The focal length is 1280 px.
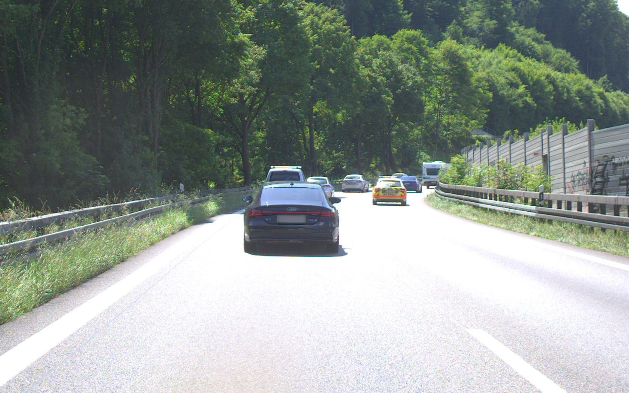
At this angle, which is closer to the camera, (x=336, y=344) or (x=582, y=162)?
(x=336, y=344)

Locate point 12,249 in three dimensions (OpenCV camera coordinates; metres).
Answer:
(-3.57, 0.63, 15.15)

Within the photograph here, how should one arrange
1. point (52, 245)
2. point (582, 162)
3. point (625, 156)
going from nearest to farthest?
point (52, 245), point (625, 156), point (582, 162)

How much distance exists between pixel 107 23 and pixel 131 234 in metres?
36.2

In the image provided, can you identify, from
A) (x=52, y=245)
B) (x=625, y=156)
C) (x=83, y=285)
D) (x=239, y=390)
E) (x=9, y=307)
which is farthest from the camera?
(x=625, y=156)

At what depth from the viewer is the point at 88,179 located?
46408mm

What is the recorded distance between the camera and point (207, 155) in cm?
6349

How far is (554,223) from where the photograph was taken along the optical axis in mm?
34697

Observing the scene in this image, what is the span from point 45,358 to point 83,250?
22.2 feet

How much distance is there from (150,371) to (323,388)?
4.92 feet

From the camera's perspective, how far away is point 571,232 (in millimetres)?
32236

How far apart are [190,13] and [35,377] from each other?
50.2 meters

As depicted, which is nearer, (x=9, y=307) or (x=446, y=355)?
(x=446, y=355)

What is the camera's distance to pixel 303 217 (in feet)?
78.5

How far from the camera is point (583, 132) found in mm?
41965

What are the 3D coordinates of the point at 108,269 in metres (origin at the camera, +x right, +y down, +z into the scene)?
(-3.13, 1.10, 19.50)

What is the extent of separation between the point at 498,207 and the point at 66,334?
40.5m

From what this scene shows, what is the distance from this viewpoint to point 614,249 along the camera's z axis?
26.8 metres

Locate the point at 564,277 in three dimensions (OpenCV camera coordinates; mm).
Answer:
(3848, 1237, 19794)

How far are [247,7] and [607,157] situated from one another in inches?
978

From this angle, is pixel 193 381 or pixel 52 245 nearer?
pixel 193 381

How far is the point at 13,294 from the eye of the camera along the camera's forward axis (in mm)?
13348

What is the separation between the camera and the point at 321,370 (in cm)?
995
